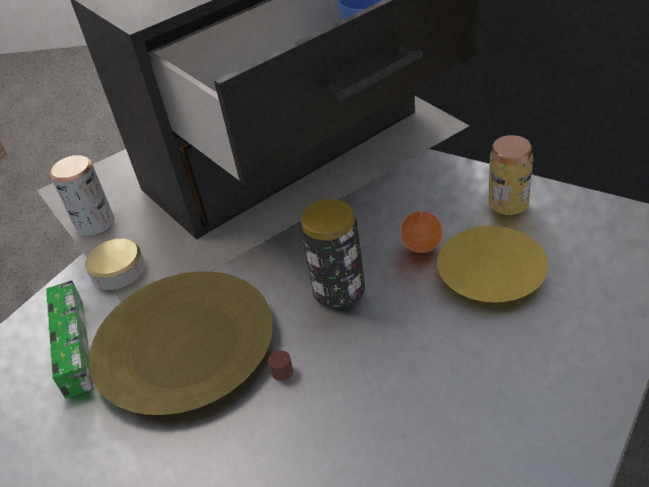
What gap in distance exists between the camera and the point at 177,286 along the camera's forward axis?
1078mm

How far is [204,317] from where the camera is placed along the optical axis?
1.042 metres

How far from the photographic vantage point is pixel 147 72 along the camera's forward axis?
3.212 feet

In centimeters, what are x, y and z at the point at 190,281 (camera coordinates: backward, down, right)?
(-108.0, 5.6, -19.8)

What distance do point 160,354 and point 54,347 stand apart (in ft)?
0.453

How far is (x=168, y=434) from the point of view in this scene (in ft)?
2.977

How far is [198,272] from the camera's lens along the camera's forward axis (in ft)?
3.561

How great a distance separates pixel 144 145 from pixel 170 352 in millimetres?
338

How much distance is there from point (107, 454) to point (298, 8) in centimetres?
69.1

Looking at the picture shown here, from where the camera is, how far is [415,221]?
3.467ft

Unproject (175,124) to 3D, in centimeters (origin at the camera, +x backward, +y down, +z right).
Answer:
(-105.1, -17.1, -21.3)

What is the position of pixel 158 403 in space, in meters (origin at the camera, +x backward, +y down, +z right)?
(-0.927, 0.202, -0.209)

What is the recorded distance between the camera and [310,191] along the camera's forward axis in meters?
1.232

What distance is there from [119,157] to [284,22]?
17.98 inches

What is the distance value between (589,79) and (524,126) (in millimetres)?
188

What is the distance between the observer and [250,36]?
1.084 m

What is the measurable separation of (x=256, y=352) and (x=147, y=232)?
0.352 metres

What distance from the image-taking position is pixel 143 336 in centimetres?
103.0
